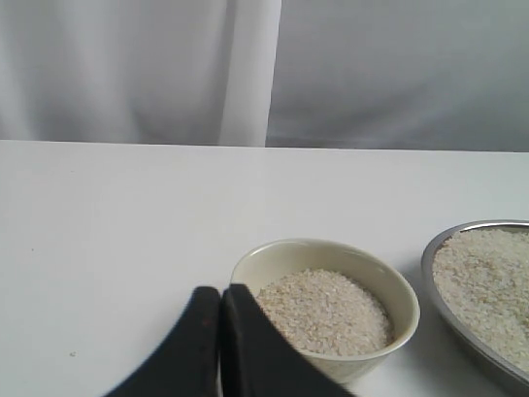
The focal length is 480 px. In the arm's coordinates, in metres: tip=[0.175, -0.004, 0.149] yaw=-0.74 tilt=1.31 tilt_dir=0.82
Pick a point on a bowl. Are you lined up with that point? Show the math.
Bowl: at (398, 290)
Spot straight below the gripper: below the picture
Offset right in the picture ≈ 0.135 m
Offset up in the picture ≈ 0.169 m
Picture right, in the arm's axes = (cos(yaw), sin(yaw)) = (cos(-0.74), sin(-0.74)) = (0.738, -0.674)
Picture up, in the arm's axes = (-sin(yaw), cos(yaw)) = (0.674, 0.738)
Move = offset right * picture right + offset up * picture up = 0.135 * (0.738, -0.674) + 0.169 * (0.674, 0.738) = (0.214, 0.034) m
New position = tip + move = (0.175, -0.004) + (0.214, 0.034) = (0.389, 0.030) m
Distance to move = sqrt(0.214^2 + 0.034^2) = 0.217 m
Lined up (within 0.02 m)? 0.217 >= 0.02, so no
